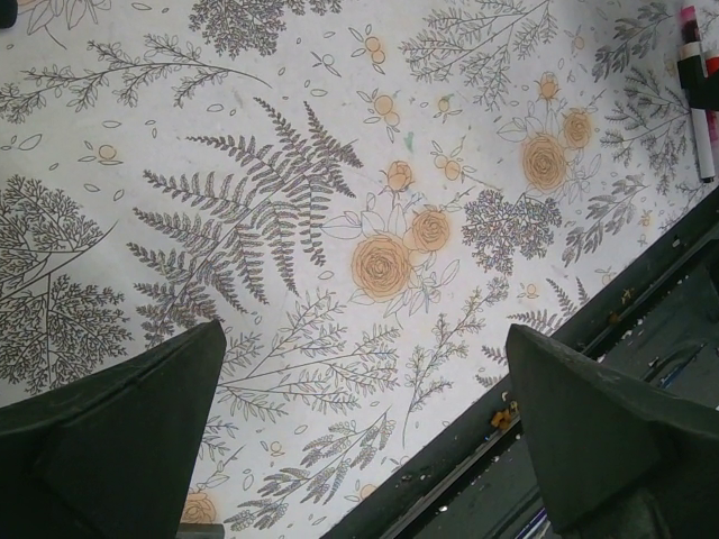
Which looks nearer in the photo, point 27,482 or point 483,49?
point 27,482

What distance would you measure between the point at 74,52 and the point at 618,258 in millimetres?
377

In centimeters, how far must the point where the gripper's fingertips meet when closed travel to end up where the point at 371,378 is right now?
15.2

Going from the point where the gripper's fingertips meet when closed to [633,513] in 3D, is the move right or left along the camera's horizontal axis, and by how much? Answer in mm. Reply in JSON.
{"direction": "right", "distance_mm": 44}

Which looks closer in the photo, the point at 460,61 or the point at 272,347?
the point at 272,347

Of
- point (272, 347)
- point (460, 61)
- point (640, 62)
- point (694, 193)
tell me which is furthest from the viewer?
point (694, 193)

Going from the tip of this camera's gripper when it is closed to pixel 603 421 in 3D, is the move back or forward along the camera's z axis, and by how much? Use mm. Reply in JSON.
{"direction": "back", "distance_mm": 62}

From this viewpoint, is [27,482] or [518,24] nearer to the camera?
[27,482]

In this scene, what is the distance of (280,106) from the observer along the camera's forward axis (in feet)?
0.90

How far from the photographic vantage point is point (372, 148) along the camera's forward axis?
0.29 metres

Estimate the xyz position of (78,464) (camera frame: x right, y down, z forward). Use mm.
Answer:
(-44, 31, 76)

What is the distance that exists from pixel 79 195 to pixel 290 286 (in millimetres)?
114

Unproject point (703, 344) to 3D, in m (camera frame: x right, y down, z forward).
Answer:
(0.295, 0.064, 0.402)

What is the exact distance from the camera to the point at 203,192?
25.8 cm

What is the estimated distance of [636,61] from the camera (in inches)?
14.83

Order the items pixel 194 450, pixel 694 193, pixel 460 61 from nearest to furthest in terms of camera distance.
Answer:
pixel 194 450, pixel 460 61, pixel 694 193

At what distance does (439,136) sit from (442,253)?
0.07m

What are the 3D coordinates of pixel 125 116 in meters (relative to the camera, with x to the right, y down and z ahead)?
(-0.118, -0.077, 0.244)

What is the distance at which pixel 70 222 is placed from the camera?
0.24 meters

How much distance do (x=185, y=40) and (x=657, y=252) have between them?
397mm

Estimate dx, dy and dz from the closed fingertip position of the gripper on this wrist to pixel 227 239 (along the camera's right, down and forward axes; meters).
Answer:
(-0.072, -0.036, 0.114)

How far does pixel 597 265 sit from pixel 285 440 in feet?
0.85

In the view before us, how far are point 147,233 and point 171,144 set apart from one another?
4.8 cm

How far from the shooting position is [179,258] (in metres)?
0.25

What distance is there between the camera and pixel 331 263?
285mm

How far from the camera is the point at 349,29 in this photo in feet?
0.95

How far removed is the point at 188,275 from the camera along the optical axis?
0.838ft
